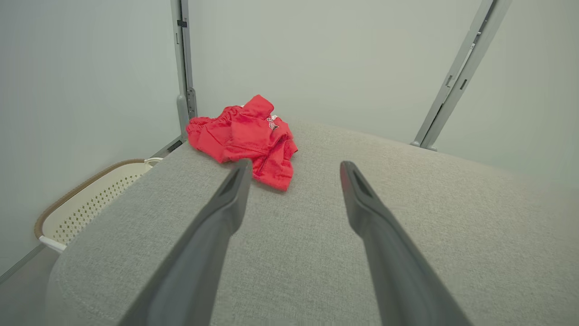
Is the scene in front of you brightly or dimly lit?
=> The scene is brightly and fairly evenly lit.
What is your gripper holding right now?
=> My gripper isn't holding anything; its fingers are open and empty.
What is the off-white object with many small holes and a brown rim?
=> It looks like a laundry basket.
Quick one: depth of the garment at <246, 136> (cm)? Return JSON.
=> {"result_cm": 36.3}
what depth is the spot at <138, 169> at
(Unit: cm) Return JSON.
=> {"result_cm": 65.8}
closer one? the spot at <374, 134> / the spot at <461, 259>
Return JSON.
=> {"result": "spot at <461, 259>"}
